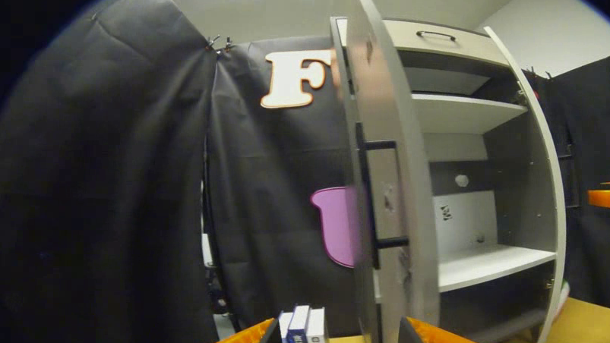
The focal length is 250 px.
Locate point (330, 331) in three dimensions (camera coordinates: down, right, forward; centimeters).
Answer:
(62.2, 7.0, 66.2)

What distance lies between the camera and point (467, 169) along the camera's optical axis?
0.64 meters

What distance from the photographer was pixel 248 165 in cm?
75.5

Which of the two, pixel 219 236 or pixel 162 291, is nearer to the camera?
pixel 162 291

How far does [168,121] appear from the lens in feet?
1.94

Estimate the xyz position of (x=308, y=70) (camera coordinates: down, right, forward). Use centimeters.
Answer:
(-41.2, 0.2, 80.6)

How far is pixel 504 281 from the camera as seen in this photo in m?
0.50

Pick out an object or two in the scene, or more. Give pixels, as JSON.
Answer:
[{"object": "cabinet", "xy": [460, 44]}]

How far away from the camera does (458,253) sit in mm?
584

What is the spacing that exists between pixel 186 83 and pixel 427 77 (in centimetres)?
71.6

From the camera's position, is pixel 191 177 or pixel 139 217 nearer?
pixel 139 217

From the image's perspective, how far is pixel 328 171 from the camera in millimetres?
740

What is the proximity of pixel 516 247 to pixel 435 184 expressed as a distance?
0.34 metres

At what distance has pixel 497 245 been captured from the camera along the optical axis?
0.56m

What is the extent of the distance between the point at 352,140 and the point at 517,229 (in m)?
0.58

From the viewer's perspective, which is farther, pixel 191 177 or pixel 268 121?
pixel 268 121

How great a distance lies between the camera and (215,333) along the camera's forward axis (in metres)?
0.52

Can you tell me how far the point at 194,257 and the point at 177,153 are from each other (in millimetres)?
323
